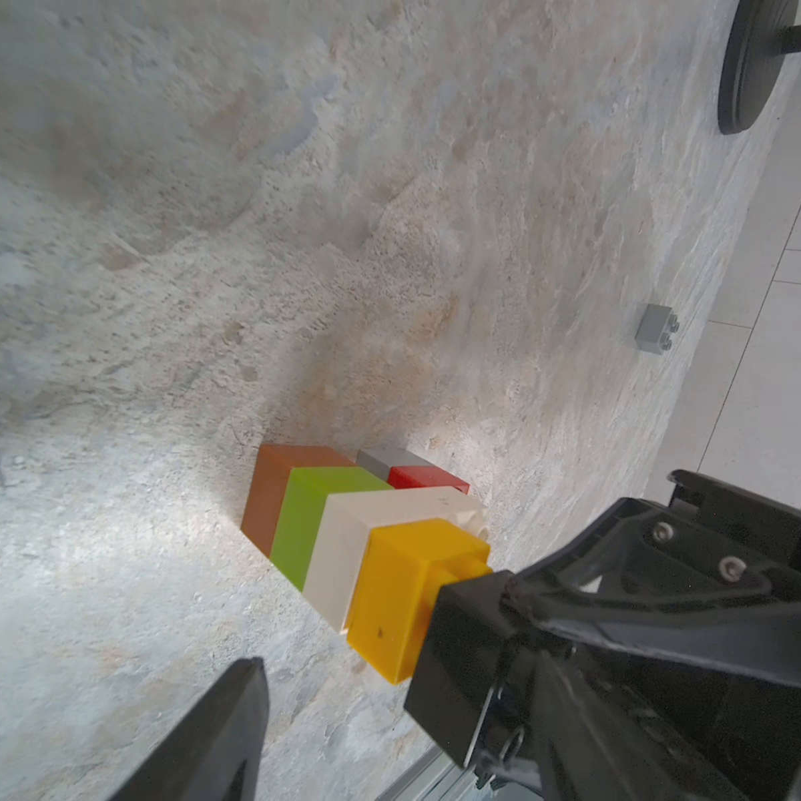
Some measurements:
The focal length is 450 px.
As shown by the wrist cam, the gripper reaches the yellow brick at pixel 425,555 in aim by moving up.
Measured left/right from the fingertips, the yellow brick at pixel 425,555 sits 6 mm right.
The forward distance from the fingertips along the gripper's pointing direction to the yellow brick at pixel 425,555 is 21 mm.
